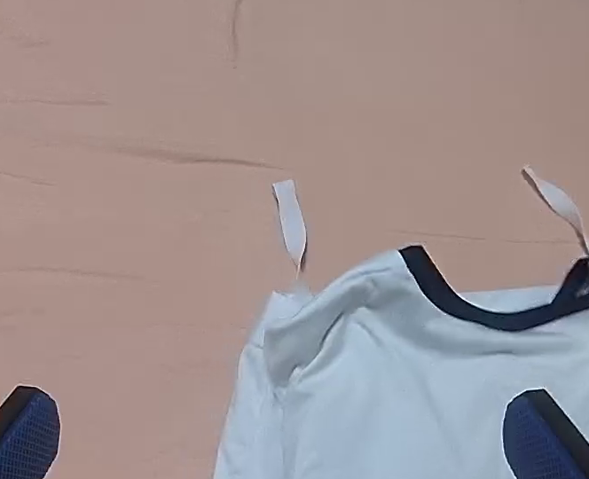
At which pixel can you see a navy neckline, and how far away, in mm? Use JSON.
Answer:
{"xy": [504, 318], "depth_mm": 319}

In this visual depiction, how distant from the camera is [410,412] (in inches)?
11.56

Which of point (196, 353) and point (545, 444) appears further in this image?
point (196, 353)

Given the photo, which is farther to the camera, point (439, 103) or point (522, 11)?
point (522, 11)

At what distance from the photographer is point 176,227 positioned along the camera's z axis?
1.281 feet

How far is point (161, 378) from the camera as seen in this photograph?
0.328m

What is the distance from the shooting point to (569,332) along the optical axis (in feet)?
1.105

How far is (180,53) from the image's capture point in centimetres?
50.1

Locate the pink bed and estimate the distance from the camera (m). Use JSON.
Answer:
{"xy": [108, 122], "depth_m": 0.448}

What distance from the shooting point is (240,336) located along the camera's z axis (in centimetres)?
34.5

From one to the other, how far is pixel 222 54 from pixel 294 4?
117 millimetres

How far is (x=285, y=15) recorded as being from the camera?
54.1 cm

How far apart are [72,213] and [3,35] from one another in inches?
11.52

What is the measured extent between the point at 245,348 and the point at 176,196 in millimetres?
138

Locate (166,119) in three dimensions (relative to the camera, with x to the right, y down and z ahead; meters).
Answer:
(-0.109, -0.103, 0.450)

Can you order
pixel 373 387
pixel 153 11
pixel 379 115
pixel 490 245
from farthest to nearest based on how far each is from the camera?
pixel 153 11
pixel 379 115
pixel 490 245
pixel 373 387

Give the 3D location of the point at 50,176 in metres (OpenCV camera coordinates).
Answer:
(-0.200, -0.052, 0.414)

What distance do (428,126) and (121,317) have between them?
11.69 inches

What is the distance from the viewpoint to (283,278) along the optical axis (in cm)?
37.0
